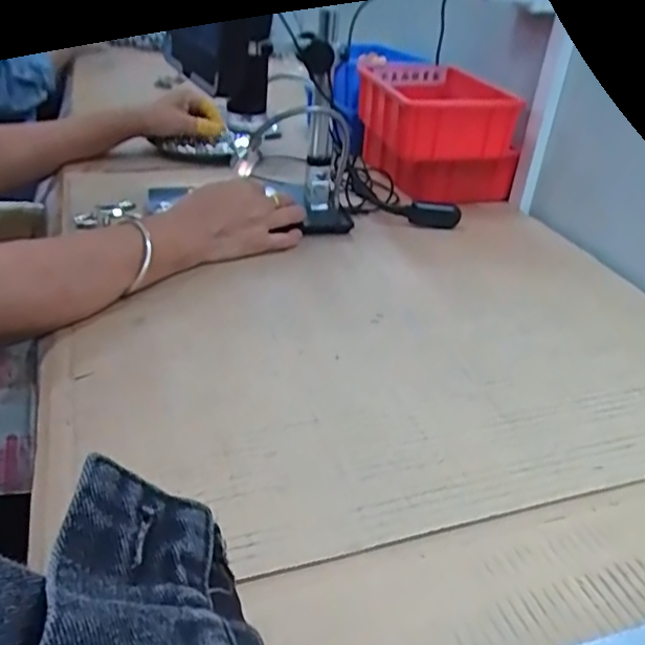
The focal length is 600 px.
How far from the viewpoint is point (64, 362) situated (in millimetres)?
407

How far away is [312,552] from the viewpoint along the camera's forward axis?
0.970 feet

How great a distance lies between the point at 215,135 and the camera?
2.521 ft

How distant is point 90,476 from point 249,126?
17.95 inches

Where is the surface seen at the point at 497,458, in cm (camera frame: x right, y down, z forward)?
(10.4, 8.1, 36.0)

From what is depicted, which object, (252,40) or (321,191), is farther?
(321,191)

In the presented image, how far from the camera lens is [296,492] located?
32.4 centimetres

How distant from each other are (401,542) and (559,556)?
0.081 m

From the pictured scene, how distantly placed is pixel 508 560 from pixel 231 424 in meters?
0.169

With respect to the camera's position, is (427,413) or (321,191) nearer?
(427,413)

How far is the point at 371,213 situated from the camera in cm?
65.1

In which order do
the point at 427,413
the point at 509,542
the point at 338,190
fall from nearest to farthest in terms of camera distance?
the point at 509,542
the point at 427,413
the point at 338,190

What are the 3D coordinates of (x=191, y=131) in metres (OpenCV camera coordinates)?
(-0.172, -0.250, 0.791)

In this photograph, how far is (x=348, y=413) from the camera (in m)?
0.382

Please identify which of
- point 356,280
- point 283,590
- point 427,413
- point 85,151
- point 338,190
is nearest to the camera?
point 283,590

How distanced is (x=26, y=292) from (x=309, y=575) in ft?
0.895

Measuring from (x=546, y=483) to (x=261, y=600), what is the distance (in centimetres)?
17.6

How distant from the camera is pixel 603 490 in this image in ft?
1.138

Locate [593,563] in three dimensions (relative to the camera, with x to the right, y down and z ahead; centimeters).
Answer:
(13.6, 12.2, 30.4)

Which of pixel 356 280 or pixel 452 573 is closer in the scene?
pixel 452 573

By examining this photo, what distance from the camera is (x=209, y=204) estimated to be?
499 mm

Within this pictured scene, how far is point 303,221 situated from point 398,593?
37.6 centimetres

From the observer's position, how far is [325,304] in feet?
1.584
